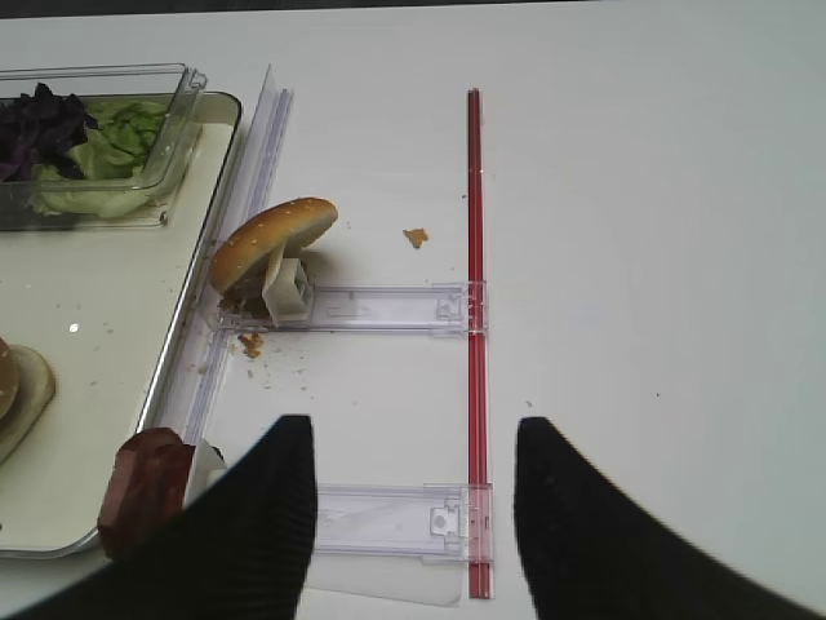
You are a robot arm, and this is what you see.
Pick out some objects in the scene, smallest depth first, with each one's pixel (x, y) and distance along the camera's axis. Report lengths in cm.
- sesame bun: [9, 380]; 34.8 cm
- sesame bun: [294, 225]; 36.1 cm
- brown crumb: [252, 342]; 40.3 cm
- clear plastic rail: [438, 309]; 41.1 cm
- brown crumb: [226, 304]; 42.0 cm
- cream tray: [107, 309]; 42.3 cm
- brown crumb: [416, 237]; 45.0 cm
- clear plastic container: [141, 140]; 48.9 cm
- green lettuce: [125, 133]; 49.3 cm
- purple lettuce: [41, 127]; 50.7 cm

